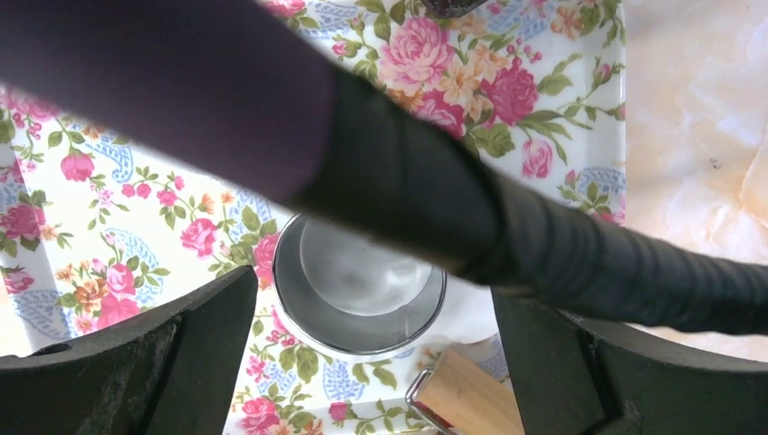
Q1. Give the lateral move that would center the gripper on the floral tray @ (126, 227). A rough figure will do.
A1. Left 127 millimetres.

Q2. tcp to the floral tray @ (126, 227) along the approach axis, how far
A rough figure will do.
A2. 45 millimetres.

